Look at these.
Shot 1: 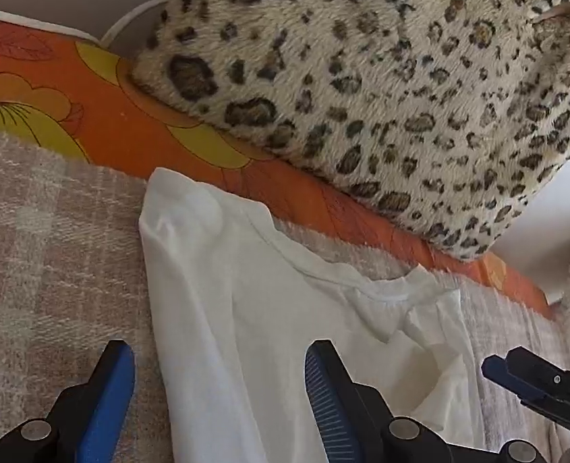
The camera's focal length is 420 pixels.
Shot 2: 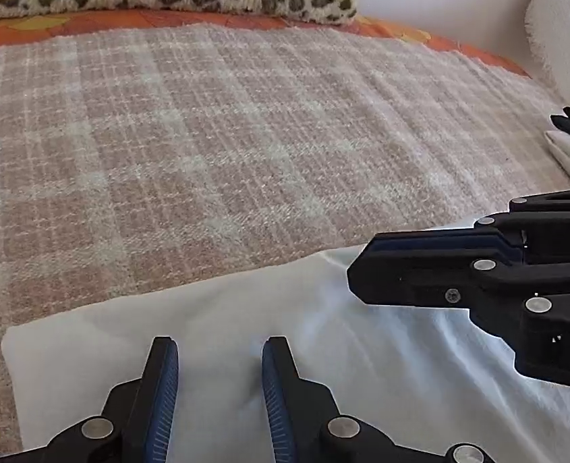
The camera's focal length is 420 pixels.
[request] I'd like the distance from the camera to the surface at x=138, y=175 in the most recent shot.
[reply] 18 centimetres
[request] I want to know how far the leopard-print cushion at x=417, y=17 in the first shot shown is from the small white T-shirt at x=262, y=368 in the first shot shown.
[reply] 20 centimetres
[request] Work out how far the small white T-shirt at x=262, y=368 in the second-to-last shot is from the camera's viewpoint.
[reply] 16 centimetres
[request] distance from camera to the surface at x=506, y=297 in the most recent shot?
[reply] 10 centimetres
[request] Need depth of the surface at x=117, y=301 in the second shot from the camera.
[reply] 13 centimetres
